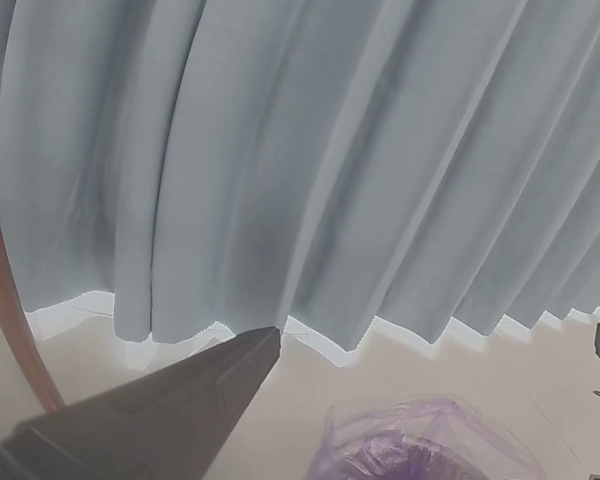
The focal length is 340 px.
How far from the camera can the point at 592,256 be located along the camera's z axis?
80.3 centimetres

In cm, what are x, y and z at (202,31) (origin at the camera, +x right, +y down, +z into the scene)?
(-12.5, -22.0, 35.1)

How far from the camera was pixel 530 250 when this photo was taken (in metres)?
0.67

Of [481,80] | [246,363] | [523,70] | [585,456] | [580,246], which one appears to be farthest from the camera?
[580,246]

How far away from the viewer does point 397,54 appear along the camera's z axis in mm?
468

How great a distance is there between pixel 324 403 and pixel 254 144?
1.578 ft

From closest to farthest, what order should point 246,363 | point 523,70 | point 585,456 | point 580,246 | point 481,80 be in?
point 246,363, point 481,80, point 523,70, point 585,456, point 580,246

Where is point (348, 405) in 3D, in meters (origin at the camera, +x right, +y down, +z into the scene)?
(0.075, 0.320, 0.654)

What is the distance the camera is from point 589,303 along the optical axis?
95.9 cm

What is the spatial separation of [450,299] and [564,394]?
464mm

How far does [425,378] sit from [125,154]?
2.337 feet

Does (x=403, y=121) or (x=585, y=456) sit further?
(x=585, y=456)

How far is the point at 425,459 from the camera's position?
0.35m

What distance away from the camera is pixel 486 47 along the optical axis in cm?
38.9

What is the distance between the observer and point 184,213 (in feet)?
1.63

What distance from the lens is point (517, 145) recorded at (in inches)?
20.49

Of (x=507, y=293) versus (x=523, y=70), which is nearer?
(x=523, y=70)

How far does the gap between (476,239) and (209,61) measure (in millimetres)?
567

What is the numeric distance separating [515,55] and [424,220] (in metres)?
0.38

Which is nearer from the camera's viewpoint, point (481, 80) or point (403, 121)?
point (481, 80)

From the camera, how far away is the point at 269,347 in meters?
0.11

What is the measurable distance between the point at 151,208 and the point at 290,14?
0.32 meters

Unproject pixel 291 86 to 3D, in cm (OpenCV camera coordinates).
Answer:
(-2.1, -21.0, 46.1)
